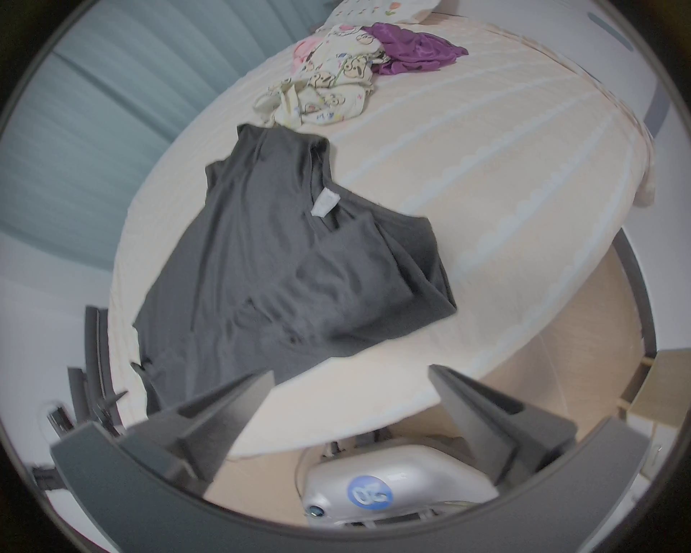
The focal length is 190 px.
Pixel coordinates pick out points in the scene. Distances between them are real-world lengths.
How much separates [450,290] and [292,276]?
0.475 ft

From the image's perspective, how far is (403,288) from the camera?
5.48 inches

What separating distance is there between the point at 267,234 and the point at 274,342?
125 millimetres

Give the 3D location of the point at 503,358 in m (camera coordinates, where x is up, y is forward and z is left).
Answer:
(-0.070, 0.123, -0.136)

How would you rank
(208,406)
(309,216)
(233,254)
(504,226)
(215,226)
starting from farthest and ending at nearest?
(215,226)
(233,254)
(309,216)
(504,226)
(208,406)

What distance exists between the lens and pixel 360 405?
0.476 feet

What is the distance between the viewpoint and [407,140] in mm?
188

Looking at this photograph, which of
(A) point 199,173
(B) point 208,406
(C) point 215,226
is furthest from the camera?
(A) point 199,173

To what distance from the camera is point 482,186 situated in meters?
0.148

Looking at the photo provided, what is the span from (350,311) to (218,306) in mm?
174

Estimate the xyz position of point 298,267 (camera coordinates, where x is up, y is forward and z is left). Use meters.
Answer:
(0.009, 0.180, 0.046)

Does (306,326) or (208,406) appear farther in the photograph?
(306,326)

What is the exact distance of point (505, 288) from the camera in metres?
0.127

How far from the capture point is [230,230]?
0.785 feet

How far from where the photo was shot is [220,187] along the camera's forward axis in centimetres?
26.0

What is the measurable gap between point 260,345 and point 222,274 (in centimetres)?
11.7

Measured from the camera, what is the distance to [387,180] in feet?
0.605

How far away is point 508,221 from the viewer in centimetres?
13.4

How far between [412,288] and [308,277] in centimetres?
9.3

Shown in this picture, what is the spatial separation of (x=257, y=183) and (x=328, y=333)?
0.780 ft

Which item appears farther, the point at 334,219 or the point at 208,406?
the point at 334,219

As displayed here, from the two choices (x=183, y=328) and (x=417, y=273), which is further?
(x=183, y=328)

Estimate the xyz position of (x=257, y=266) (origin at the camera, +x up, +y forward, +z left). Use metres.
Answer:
(0.011, 0.203, 0.101)
